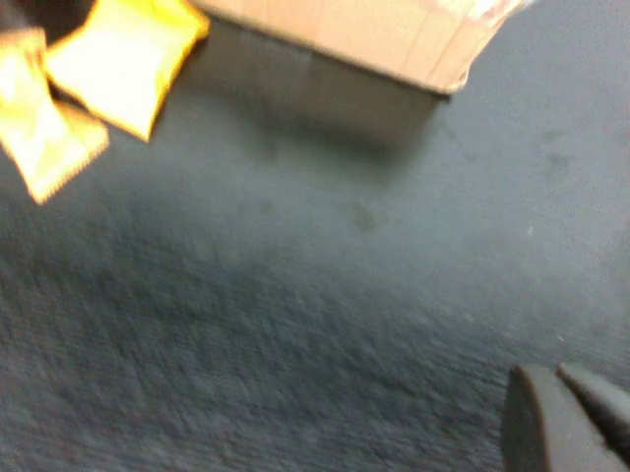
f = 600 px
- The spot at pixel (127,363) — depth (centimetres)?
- Approx. 35.7 centimetres
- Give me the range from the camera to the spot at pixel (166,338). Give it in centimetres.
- Approx. 36.3 centimetres
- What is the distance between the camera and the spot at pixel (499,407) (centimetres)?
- Approx. 38.0 centimetres
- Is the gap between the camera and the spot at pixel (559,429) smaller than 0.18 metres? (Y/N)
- Y
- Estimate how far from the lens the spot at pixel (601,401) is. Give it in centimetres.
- Approx. 9.8 centimetres
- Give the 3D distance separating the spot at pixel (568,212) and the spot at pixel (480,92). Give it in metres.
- Approx. 0.107 metres
